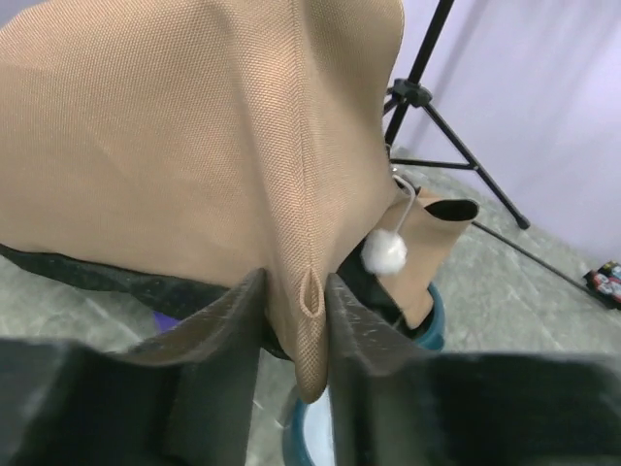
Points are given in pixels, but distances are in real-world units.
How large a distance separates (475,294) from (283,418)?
329 millimetres

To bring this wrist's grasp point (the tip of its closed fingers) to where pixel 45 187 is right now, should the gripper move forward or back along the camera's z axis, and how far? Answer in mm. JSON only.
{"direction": "forward", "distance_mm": 27}

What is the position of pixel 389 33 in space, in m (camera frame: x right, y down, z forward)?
(0.030, -0.075, 0.141)

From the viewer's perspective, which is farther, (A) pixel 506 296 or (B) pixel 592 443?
(A) pixel 506 296

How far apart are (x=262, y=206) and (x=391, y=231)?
0.235 m

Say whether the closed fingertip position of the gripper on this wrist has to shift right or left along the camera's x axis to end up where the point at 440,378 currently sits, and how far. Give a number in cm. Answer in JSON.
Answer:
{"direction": "right", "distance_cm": 1.7}

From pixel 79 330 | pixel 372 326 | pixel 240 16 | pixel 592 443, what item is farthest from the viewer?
pixel 79 330

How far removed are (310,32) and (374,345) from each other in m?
0.102

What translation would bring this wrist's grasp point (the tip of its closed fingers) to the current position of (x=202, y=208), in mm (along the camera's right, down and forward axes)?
(-38, -29, 6)

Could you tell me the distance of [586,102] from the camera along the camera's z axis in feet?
2.010

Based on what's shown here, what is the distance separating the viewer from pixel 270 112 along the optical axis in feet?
0.388

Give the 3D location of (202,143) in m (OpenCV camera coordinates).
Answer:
(-0.040, -0.034, 0.141)

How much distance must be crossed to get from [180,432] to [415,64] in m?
0.608

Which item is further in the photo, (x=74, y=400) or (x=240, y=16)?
(x=240, y=16)

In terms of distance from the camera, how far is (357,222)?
6.72 inches

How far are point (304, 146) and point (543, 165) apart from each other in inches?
28.36

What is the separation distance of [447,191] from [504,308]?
10.39 inches

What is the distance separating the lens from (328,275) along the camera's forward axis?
13.4cm

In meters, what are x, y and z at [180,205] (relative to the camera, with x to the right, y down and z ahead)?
(-0.054, -0.013, 0.159)

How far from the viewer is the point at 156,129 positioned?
0.466 feet

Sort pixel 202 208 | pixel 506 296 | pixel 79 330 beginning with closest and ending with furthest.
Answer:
pixel 202 208 < pixel 79 330 < pixel 506 296

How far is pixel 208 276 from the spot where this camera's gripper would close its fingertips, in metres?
0.051

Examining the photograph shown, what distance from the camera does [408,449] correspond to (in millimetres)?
35

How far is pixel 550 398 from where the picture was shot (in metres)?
0.032

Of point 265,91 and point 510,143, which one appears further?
point 510,143

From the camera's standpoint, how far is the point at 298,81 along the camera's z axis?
0.119 meters

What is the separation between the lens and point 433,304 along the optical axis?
400 mm
